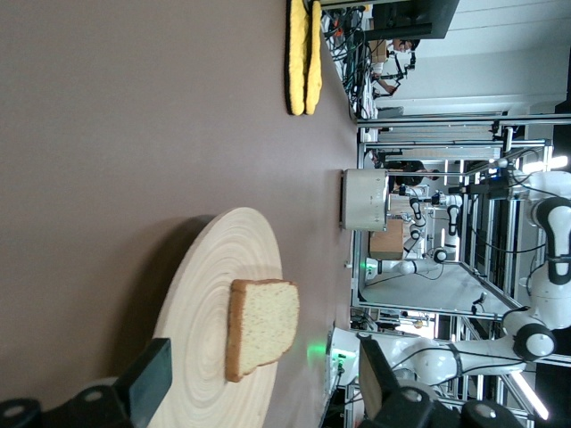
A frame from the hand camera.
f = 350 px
(1) Which is more close to camera, the spot at x=362, y=396 or the spot at x=44, y=275? Format: JSON
Solution: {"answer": "spot at x=362, y=396"}
(2) Is it more than 2000 millimetres from the camera to the spot at x=521, y=180? Format: JSON
Solution: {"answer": false}
(3) Give me the depth of the spot at x=524, y=170. I need it in mm. Format: JSON
Solution: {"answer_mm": 1105}
(4) Which of these two is further from the camera: the spot at x=553, y=273, the spot at x=86, y=407? Format: JSON
Solution: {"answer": "spot at x=553, y=273"}
(5) In three-dimensional space, how far apart are the spot at x=524, y=170 and the spot at x=362, y=396? I need it in mm. Format: JSON
Solution: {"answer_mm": 1229}
